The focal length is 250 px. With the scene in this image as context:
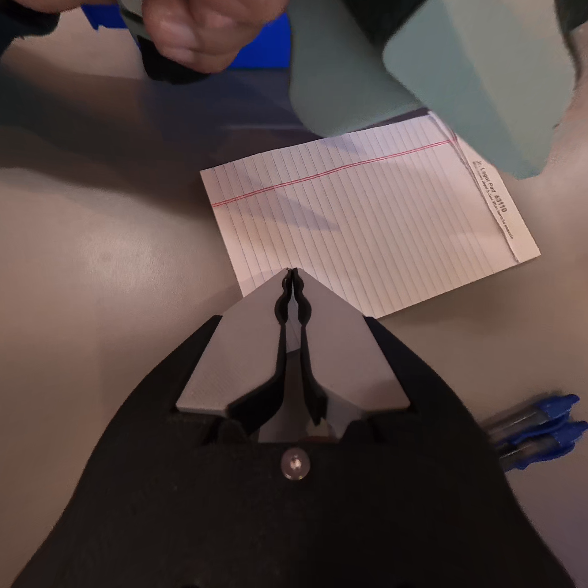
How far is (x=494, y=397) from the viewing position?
15.7 cm

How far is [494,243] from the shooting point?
17.7 cm

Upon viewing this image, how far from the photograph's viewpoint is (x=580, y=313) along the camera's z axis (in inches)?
6.83

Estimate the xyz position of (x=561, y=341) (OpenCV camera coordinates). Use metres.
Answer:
(0.183, 0.033, 0.168)

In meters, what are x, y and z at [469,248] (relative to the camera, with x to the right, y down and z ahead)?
(0.124, -0.032, 0.175)

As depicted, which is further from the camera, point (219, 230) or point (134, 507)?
point (219, 230)

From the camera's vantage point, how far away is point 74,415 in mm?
133

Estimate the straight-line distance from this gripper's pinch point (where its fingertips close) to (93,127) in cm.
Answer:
16.3

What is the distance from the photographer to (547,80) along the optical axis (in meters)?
0.052

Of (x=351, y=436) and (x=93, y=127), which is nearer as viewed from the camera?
(x=351, y=436)

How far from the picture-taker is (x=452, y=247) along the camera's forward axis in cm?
17.4

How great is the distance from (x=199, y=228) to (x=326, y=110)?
0.108 m

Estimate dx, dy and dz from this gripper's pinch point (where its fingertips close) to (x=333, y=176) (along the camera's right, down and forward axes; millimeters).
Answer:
(28, -68, 21)

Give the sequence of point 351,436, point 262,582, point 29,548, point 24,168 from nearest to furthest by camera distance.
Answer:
point 262,582
point 351,436
point 29,548
point 24,168

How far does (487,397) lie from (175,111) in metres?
0.282

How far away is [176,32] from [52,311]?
0.496 ft

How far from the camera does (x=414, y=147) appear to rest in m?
0.184

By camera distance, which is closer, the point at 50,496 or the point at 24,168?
the point at 50,496

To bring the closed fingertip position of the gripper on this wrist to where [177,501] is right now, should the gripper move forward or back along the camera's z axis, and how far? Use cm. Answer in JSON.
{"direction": "back", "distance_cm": 10.8}

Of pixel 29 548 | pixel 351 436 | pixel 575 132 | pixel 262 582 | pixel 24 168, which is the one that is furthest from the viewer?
pixel 575 132

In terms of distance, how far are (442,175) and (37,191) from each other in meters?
0.271

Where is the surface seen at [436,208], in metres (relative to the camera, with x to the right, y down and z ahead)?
(0.103, -0.062, 0.178)

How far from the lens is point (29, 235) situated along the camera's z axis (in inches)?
5.80

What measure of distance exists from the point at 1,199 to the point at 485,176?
32.4 centimetres

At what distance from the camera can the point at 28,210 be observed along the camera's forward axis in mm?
150

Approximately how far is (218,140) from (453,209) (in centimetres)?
17.4

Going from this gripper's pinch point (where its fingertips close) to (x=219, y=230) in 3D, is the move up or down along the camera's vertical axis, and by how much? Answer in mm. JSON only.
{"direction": "up", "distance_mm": 27}
